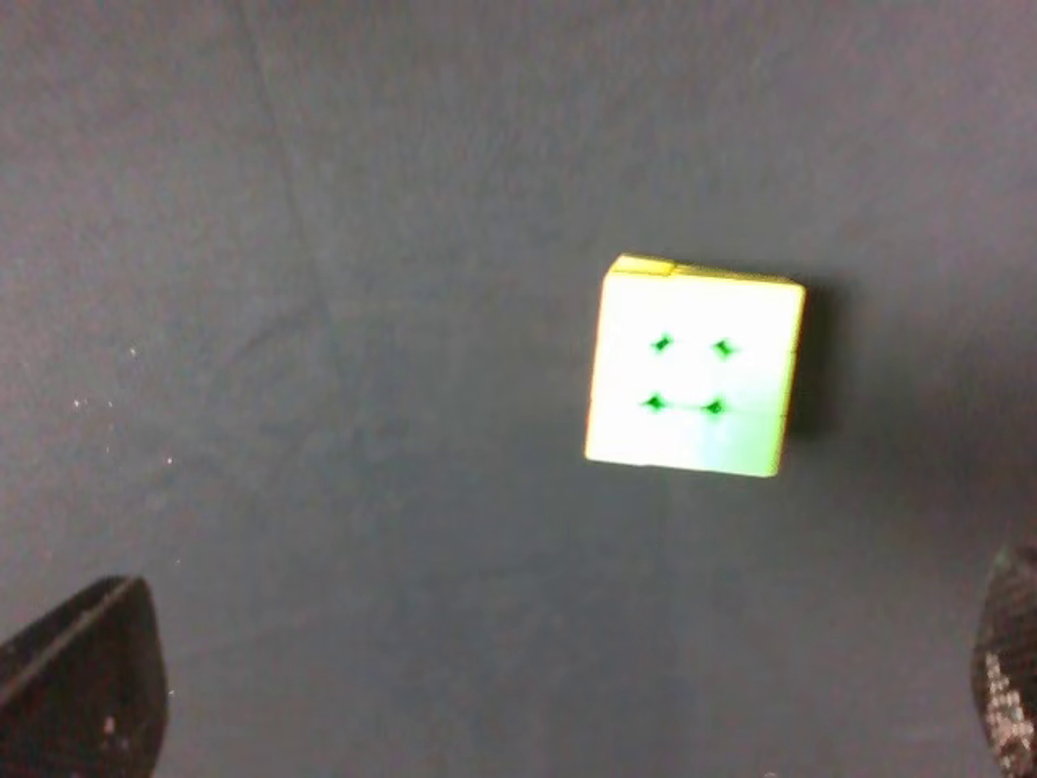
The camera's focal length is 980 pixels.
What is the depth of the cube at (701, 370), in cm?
28.4
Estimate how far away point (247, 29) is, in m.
0.330
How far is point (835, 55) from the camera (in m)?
0.312
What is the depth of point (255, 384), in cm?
35.9
